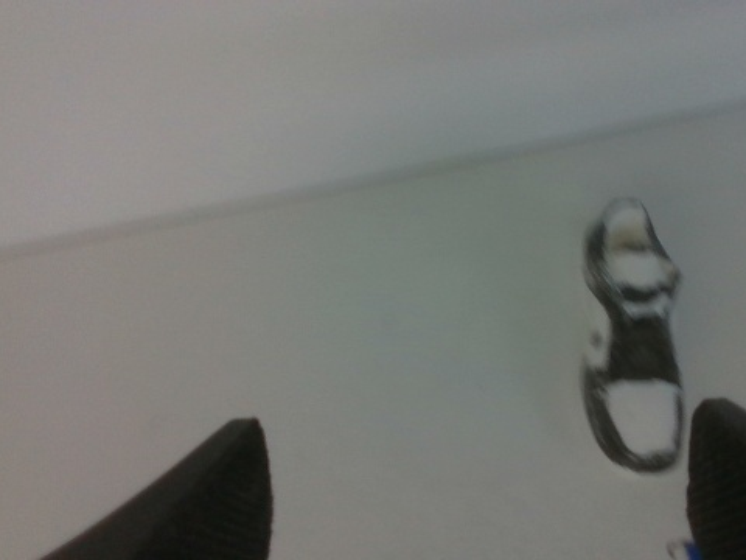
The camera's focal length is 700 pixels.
The sideways correction needed to align the end effector with the shoe at pixel (631, 333) is nine centimetres right.
Looking down the gripper's axis, the fingertips are behind the shoe at pixel (631, 333) by twenty-four centimetres.
